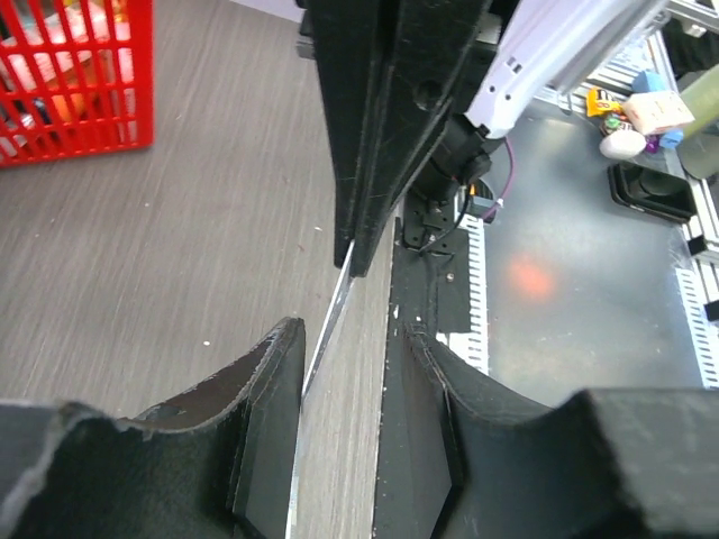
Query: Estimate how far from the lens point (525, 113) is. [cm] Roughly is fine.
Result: 73 cm, roughly.
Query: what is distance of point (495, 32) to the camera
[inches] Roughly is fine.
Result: 6 in from the camera.
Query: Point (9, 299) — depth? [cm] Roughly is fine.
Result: It's about 41 cm away.
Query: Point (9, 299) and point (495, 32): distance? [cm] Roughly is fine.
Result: Around 47 cm.
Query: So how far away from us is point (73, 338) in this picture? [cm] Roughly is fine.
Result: It's 41 cm away.
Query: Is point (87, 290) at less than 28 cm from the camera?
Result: no
